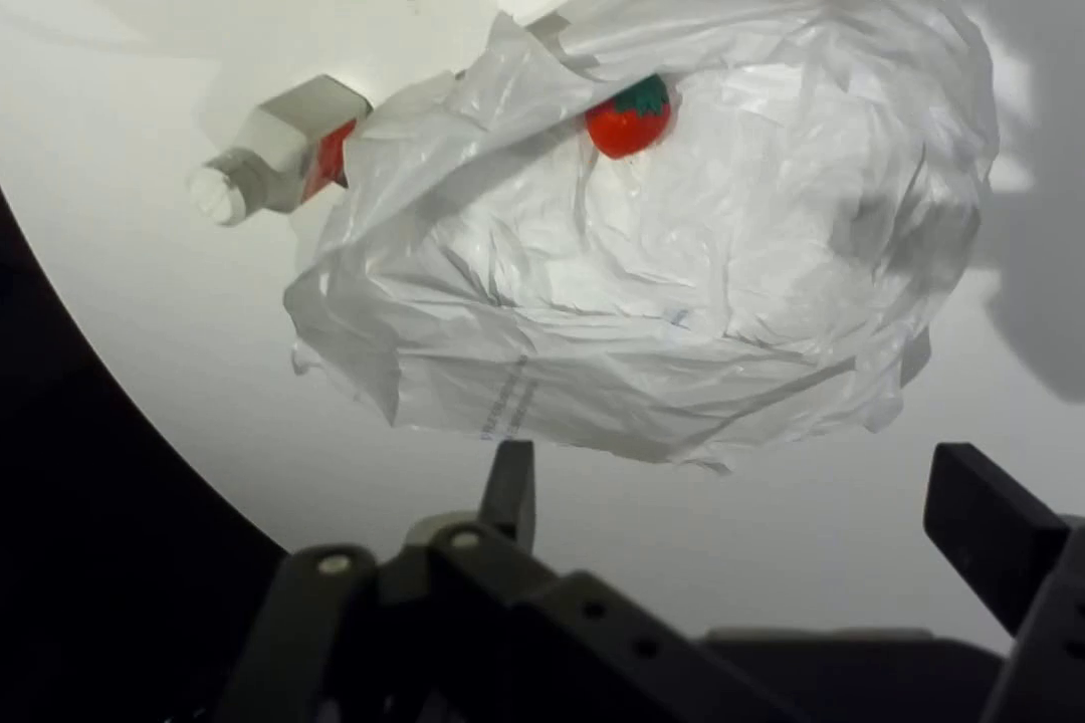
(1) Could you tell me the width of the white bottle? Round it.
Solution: 5 cm
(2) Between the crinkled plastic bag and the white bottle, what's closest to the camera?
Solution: the white bottle
